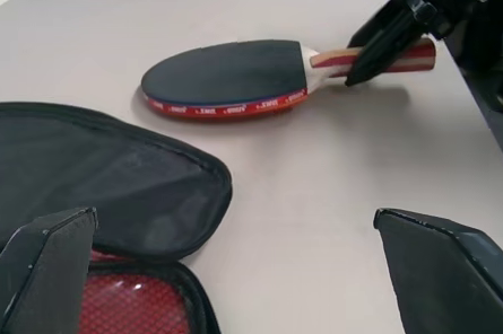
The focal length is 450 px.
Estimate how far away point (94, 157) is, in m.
0.340
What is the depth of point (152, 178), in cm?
31.8
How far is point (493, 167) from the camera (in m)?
0.313
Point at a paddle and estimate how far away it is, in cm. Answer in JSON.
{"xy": [228, 78], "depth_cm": 40.1}
